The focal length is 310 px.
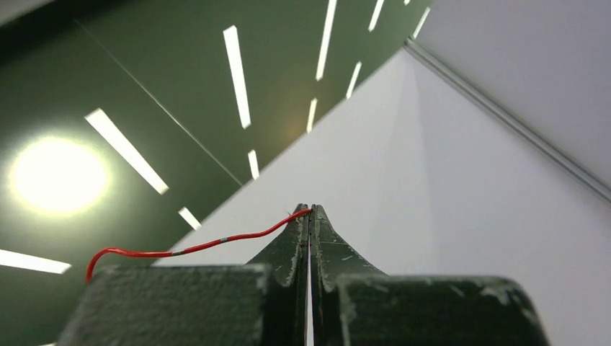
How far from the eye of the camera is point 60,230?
3.072ft

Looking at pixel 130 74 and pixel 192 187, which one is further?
pixel 130 74

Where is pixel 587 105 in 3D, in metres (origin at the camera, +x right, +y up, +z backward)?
(0.651, 0.158, -0.723)

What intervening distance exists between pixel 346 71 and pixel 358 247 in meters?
0.882

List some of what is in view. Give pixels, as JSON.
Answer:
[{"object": "red wire", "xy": [215, 242]}]

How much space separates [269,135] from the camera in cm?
116.9

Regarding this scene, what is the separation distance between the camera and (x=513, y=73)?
0.802 m

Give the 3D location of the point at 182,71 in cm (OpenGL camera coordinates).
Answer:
(-49.2, 39.2, -119.0)

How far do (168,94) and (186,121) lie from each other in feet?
0.441

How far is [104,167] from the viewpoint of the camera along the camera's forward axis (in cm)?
102.2

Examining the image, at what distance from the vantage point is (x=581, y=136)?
30.63 inches

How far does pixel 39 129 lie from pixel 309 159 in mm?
949

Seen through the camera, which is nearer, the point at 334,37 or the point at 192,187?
the point at 192,187

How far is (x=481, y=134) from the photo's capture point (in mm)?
868

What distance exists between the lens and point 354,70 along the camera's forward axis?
4.457 ft

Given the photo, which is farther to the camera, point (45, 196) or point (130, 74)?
point (130, 74)

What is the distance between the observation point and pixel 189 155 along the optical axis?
42.53 inches

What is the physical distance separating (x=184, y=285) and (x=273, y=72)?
4.274ft
